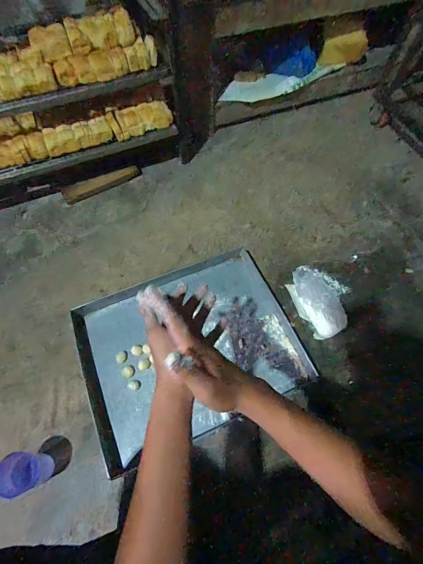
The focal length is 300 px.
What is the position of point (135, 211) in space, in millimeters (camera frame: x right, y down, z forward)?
(-255, -236, 1017)

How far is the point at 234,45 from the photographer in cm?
105.7

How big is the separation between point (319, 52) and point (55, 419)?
57.45 inches

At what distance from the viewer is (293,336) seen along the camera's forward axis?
774 mm

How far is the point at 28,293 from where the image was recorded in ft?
2.81

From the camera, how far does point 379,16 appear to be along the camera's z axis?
1036 millimetres

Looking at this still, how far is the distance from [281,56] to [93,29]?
0.67 m

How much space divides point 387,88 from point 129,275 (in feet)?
3.82

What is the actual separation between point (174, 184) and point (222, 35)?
0.51m

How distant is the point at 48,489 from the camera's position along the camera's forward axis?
25.95 inches

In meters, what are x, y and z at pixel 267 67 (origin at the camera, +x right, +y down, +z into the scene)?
(0.208, -0.803, 1.131)

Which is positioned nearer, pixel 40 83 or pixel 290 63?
pixel 40 83

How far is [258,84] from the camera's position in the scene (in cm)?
116.1

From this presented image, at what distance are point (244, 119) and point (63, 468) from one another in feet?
4.07

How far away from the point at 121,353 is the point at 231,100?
1.02 m

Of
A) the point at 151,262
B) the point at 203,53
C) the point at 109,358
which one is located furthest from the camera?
the point at 203,53

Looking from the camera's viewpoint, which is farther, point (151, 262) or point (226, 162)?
point (226, 162)

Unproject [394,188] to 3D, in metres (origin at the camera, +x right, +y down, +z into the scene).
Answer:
(0.649, -0.331, 1.070)

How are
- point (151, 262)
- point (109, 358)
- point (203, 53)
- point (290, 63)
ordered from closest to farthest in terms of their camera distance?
point (109, 358) → point (151, 262) → point (203, 53) → point (290, 63)

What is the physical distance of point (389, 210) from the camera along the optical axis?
1.00 metres

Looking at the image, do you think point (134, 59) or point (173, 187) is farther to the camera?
point (173, 187)

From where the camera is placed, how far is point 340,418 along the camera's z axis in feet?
2.35

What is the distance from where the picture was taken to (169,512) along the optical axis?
324 millimetres
